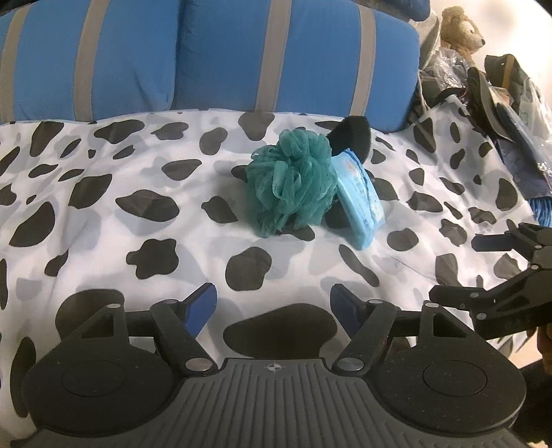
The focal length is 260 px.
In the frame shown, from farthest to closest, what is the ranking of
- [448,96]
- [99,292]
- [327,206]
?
[448,96]
[327,206]
[99,292]

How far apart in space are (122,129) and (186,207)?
25.9 cm

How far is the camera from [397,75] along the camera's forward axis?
504 mm

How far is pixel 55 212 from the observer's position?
0.26 m

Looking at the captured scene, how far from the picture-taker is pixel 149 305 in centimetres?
21.2

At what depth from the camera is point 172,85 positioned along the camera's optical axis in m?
0.44

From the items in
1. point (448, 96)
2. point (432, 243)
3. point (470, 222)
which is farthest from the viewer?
point (448, 96)

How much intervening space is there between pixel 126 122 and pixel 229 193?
0.958 feet

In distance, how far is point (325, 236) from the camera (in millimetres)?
326

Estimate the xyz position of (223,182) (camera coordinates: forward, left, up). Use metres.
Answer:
(0.366, 0.073, 0.070)

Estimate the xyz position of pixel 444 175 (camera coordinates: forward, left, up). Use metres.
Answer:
(0.512, -0.414, 0.131)

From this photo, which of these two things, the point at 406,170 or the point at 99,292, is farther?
the point at 406,170

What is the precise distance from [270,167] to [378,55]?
46.2 centimetres

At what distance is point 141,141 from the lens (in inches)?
14.66

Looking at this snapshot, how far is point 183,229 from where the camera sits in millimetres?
288

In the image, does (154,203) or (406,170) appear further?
(406,170)

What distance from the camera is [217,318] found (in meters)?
0.23

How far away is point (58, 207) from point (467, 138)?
847 mm

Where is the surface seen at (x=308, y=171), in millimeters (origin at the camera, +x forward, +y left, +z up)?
(268, -37, 62)

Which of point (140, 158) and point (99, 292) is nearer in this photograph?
point (99, 292)

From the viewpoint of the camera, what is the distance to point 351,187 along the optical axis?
310 millimetres

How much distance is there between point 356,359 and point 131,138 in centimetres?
47.2

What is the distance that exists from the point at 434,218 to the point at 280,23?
480 millimetres
